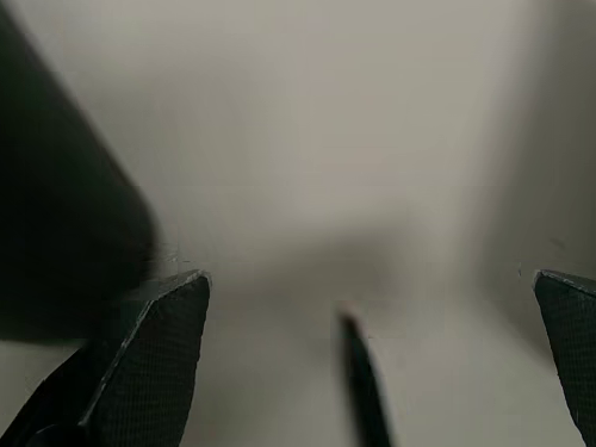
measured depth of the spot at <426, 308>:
13.4 centimetres.
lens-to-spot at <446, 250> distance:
14.1 centimetres.
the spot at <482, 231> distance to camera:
14.2 centimetres.
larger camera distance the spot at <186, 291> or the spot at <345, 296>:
The spot at <345, 296>.
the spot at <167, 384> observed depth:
7.7 centimetres.
